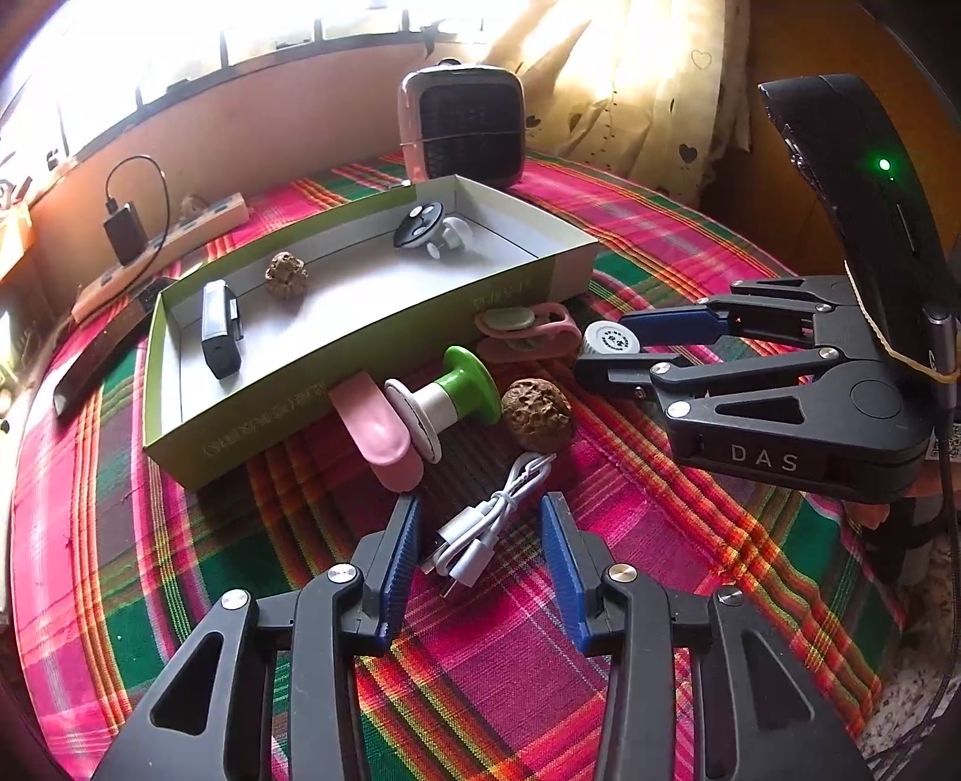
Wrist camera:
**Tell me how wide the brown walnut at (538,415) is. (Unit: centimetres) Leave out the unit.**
2.4

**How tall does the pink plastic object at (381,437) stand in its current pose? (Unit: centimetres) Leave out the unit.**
2.5

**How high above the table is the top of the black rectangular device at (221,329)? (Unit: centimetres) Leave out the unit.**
3.1

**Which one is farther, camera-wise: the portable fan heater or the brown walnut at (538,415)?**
portable fan heater

